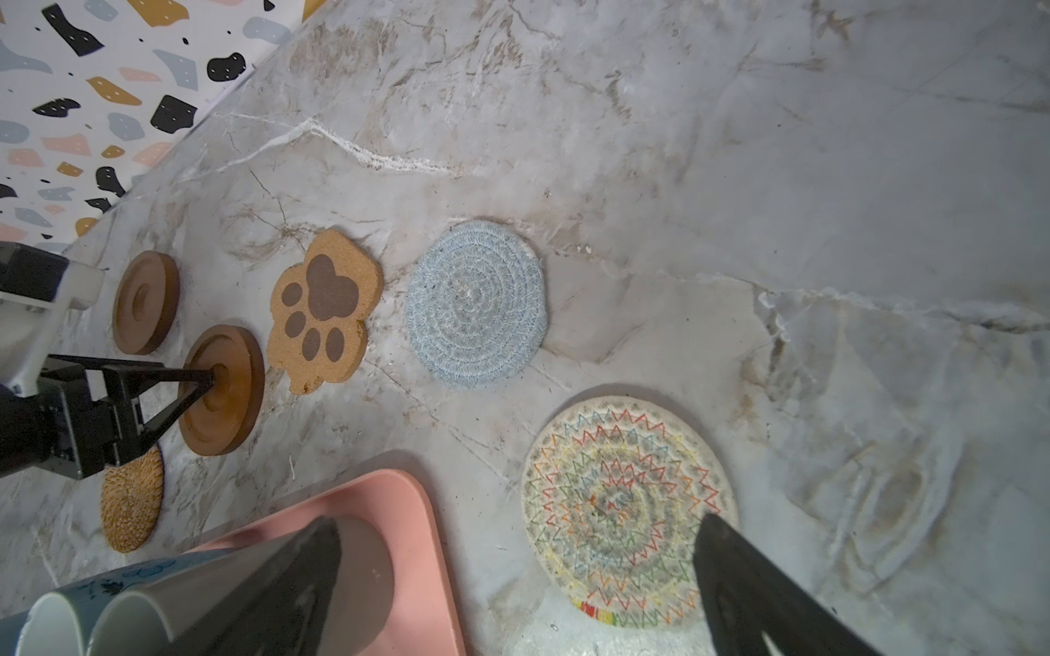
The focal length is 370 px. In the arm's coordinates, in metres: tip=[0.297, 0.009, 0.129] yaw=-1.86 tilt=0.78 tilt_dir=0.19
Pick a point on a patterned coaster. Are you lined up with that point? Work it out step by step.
Patterned coaster: at (619, 507)
Going straight down, the gripper lands at: (605, 471)
Gap right in the picture ≈ 0.006 m
Gap up in the picture ≈ -0.016 m
Picture right, in the arm's axes = (cos(yaw), sin(yaw)) = (cos(-1.86), sin(-1.86)) = (-0.285, -0.958)
Picture up, in the arm's axes = (-sin(yaw), cos(yaw)) = (0.958, -0.285)
Move = gap right × picture right + gap up × picture up = 0.006 × (-0.285, -0.958) + (-0.016) × (0.958, -0.285) = (-0.017, -0.001) m
New position = tip + move = (0.297, 0.009) + (-0.017, -0.001) = (0.280, 0.008) m
Length of the move = √((-0.017)² + (-0.001)²) = 0.017 m
Lined up (within 0.02 m)? 0.017 < 0.02, so yes
